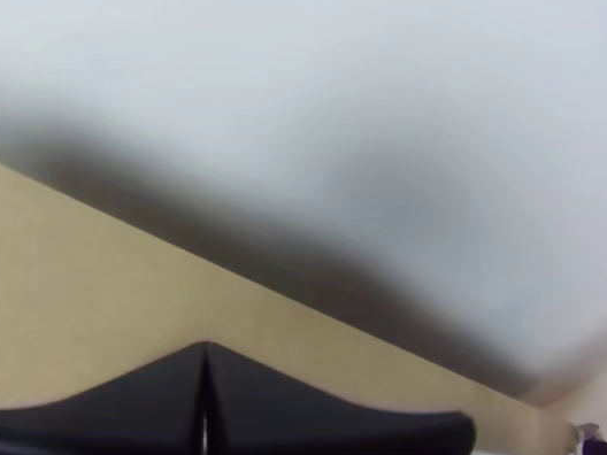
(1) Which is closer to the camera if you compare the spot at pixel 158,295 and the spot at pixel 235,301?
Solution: the spot at pixel 158,295
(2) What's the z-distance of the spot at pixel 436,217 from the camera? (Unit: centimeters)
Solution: 49.2 cm
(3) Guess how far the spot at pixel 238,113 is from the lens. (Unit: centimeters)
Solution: 39.8 cm
